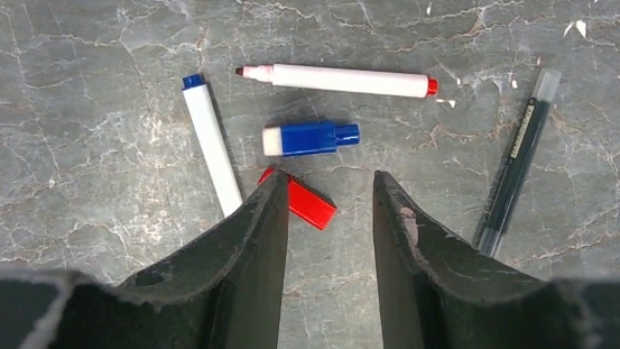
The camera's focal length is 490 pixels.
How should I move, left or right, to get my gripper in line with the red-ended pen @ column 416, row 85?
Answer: right
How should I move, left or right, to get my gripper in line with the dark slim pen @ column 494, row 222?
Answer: right
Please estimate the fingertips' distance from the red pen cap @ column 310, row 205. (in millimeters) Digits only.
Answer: 57
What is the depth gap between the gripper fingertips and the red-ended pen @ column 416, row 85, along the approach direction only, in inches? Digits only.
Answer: 2.5
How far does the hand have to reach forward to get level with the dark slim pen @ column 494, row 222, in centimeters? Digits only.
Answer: 2.7
